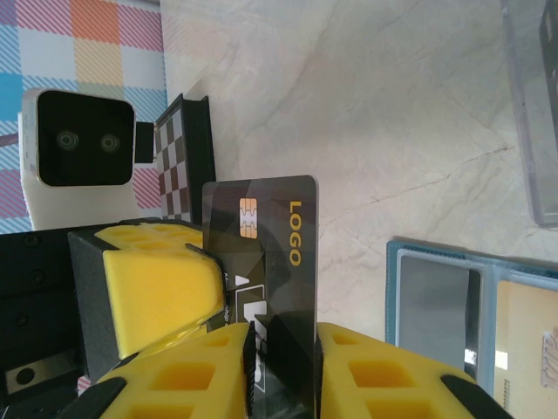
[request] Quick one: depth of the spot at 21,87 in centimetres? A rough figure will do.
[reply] Approximately 63 cm.
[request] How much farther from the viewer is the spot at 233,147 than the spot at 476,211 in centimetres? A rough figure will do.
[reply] 27 cm, approximately.
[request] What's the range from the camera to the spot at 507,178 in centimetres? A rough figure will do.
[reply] Close to 19 cm.
